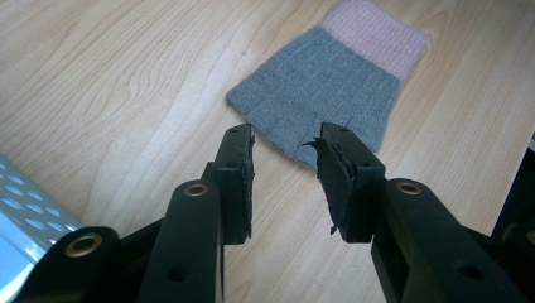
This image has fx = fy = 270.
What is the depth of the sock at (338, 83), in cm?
22.2
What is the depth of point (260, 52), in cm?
22.7
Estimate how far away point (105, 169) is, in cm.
18.4
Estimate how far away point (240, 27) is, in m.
0.23
